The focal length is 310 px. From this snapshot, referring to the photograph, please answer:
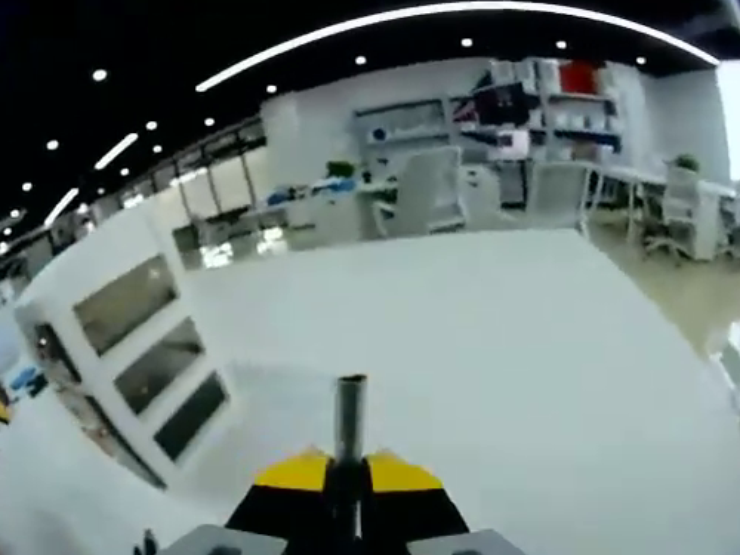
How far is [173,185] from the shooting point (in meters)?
5.30

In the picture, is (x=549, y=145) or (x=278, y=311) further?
(x=549, y=145)

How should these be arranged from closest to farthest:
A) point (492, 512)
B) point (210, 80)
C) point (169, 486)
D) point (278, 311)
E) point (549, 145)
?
point (492, 512)
point (169, 486)
point (278, 311)
point (210, 80)
point (549, 145)

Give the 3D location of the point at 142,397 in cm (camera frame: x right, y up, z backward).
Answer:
(-20.8, -10.5, -21.6)

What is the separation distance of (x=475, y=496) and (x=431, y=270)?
1.571ft

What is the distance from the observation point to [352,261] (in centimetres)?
77.7

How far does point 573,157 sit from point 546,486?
496.1 cm

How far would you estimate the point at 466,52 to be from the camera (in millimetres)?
3755

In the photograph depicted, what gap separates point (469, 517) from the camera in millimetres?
174

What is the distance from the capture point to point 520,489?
184 millimetres

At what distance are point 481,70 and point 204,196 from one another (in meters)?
5.44

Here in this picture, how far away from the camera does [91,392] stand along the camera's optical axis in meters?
0.16

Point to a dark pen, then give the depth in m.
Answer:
(348, 447), 0.094 m

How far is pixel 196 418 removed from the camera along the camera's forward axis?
0.903 feet

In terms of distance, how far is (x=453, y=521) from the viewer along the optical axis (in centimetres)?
5.6

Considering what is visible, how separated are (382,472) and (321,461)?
0.02 meters

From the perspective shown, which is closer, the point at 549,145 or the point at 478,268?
the point at 478,268

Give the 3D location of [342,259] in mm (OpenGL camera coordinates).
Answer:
(-70, 46, -805)
